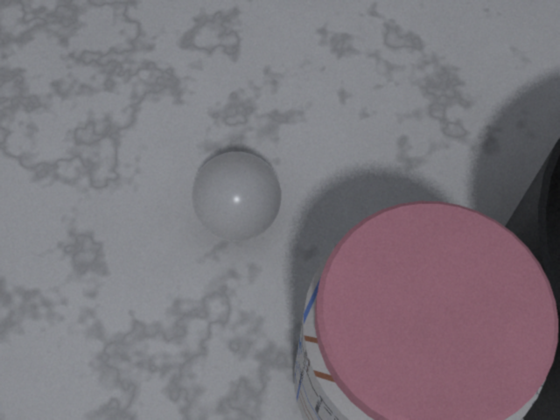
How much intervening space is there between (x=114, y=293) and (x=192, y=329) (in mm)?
42

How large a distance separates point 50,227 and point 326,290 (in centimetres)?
18.3

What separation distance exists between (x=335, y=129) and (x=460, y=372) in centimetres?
19.2

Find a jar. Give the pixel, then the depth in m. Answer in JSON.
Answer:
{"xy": [425, 320], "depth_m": 0.270}

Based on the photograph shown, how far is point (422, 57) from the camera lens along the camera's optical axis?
448mm

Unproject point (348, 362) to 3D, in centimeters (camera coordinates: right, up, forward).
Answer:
(2.2, -5.0, 26.4)

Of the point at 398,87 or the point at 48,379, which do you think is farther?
the point at 398,87

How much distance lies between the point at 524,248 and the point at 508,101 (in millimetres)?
176

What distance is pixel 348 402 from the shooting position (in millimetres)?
275

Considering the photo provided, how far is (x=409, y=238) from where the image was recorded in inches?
11.11

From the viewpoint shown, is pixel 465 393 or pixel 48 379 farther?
pixel 48 379

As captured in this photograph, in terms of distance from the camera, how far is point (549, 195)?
0.410m

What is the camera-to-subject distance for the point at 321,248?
1.311 feet

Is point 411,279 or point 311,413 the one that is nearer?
point 411,279

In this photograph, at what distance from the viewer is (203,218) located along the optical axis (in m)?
0.375

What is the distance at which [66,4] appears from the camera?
45.8 cm

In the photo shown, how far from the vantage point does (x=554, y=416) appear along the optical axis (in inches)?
13.19

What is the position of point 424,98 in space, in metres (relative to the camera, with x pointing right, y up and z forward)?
(0.078, 0.060, 0.437)
